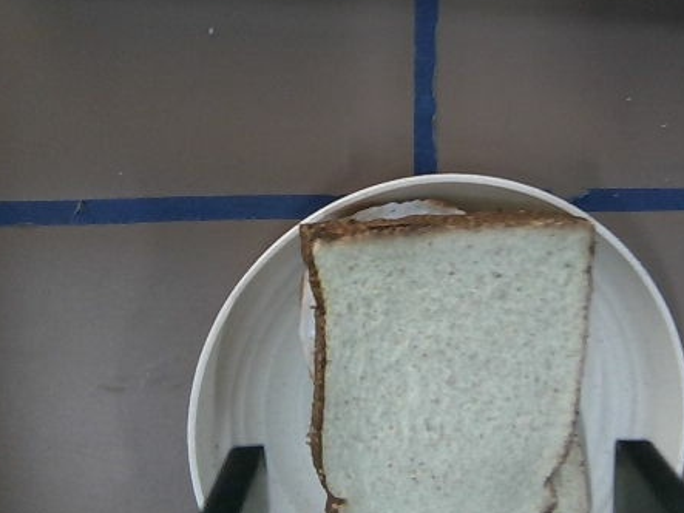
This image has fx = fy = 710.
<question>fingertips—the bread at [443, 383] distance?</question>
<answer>Approx. 3.8 inches</answer>
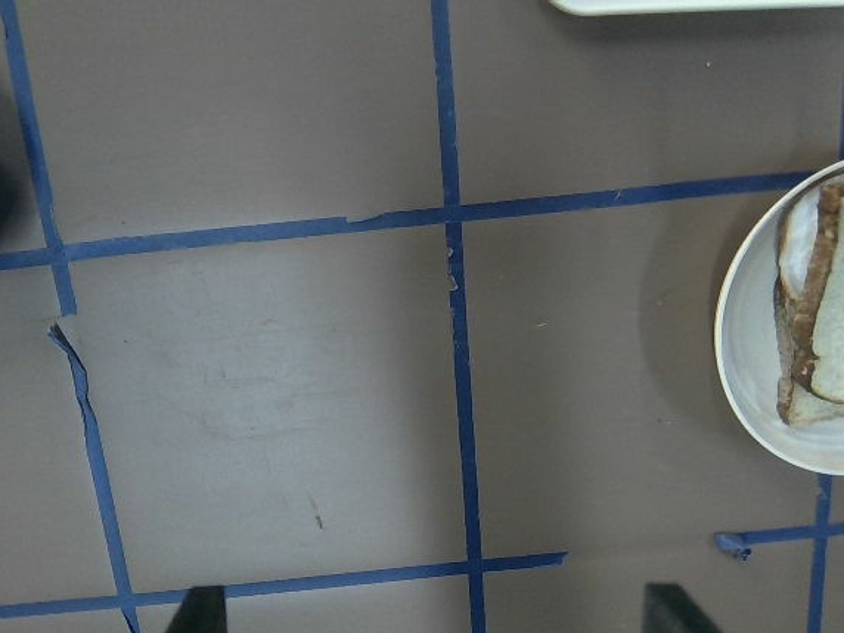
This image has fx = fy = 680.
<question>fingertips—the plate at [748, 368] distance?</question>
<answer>Approx. 13.7 inches</answer>
